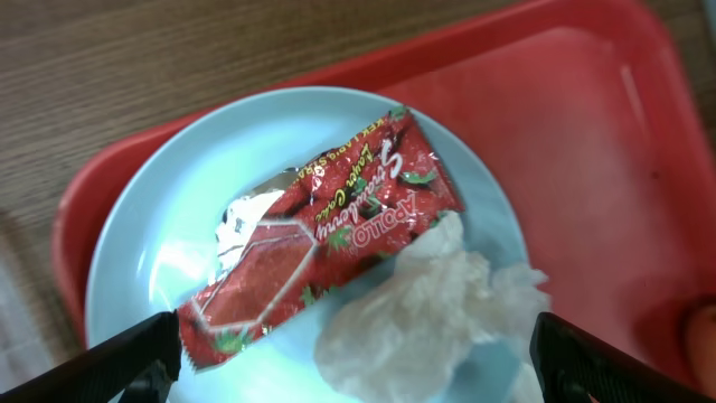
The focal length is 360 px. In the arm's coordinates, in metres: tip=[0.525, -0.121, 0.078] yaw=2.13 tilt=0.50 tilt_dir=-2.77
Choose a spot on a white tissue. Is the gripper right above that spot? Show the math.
White tissue: at (398, 337)
Going straight down, the gripper lands at: (341, 283)
Gap right in the image ~ 0.024 m
Gap up in the image ~ -0.021 m
Image right, in the arm's axes = (cos(yaw), sin(yaw)) = (cos(2.13), sin(2.13)) = (-0.531, 0.848)
Image up, in the arm's axes = (-sin(yaw), cos(yaw)) = (-0.848, -0.531)
Move = gap right * image right + gap up * image up = 0.024 * (-0.531, 0.848) + (-0.021) * (-0.848, -0.531) = (0.005, 0.032) m
Goal = tip + move = (0.525, -0.121) + (0.005, 0.032) = (0.530, -0.089) m
Distance to move = sqrt(0.005**2 + 0.032**2) = 0.032 m
Lined up (within 0.02 m)? 0.032 >= 0.02, so no
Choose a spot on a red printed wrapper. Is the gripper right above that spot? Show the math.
Red printed wrapper: at (369, 195)
Going straight down, the gripper lands at: (341, 283)
Gap right in the image ~ 0.011 m
Gap up in the image ~ 0.039 m
Image right, in the arm's axes = (cos(yaw), sin(yaw)) = (cos(2.13), sin(2.13)) = (-0.531, 0.848)
Image up, in the arm's axes = (-sin(yaw), cos(yaw)) = (-0.848, -0.531)
Move = gap right * image right + gap up * image up = 0.011 * (-0.531, 0.848) + 0.039 * (-0.848, -0.531) = (-0.039, -0.011) m
Goal = tip + move = (0.525, -0.121) + (-0.039, -0.011) = (0.486, -0.132) m
Distance to move = sqrt((-0.039)**2 + (-0.011)**2) = 0.041 m
Lined up (within 0.02 m)? 0.041 >= 0.02, so no
